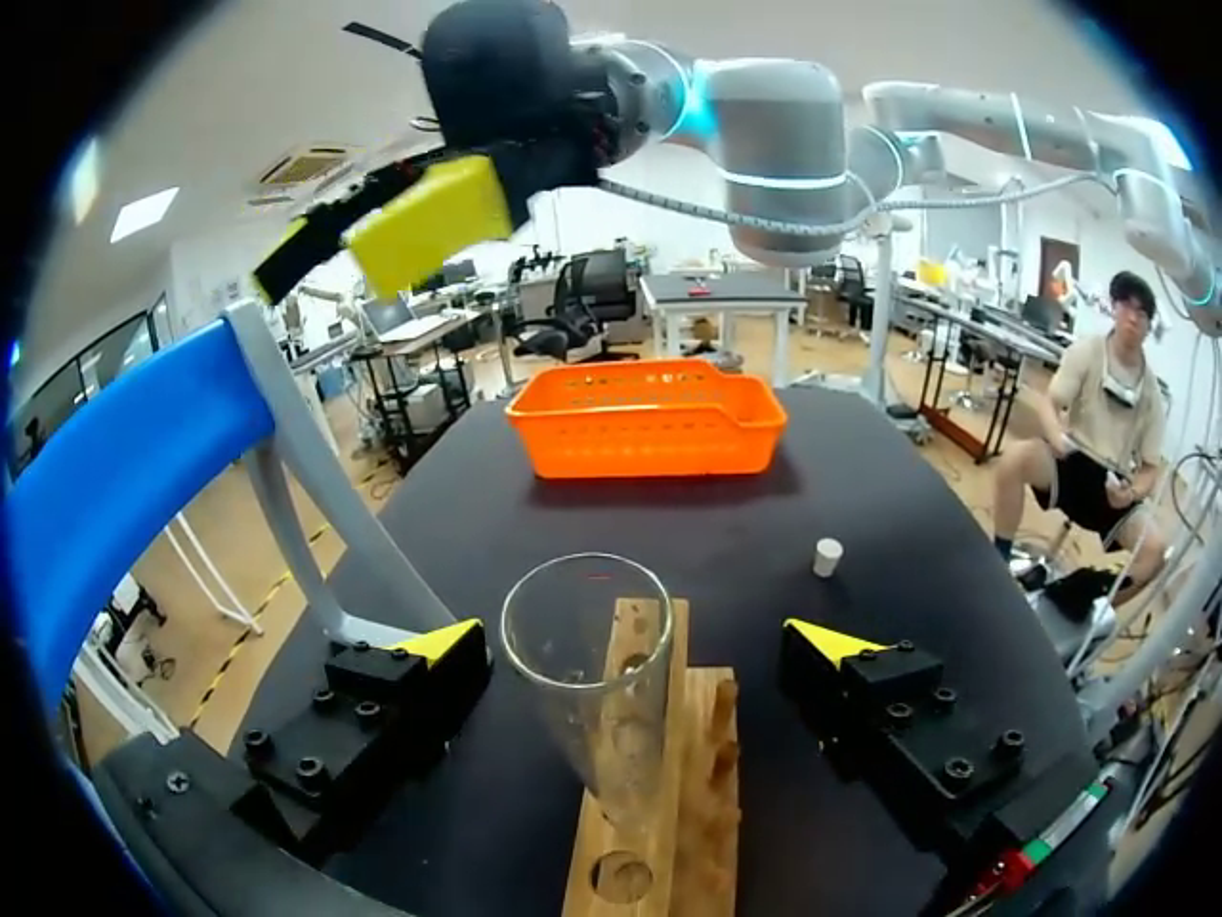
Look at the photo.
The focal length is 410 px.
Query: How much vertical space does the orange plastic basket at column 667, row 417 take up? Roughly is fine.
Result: roughly 89 millimeters
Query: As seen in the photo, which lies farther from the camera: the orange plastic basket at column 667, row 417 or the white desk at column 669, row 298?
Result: the white desk
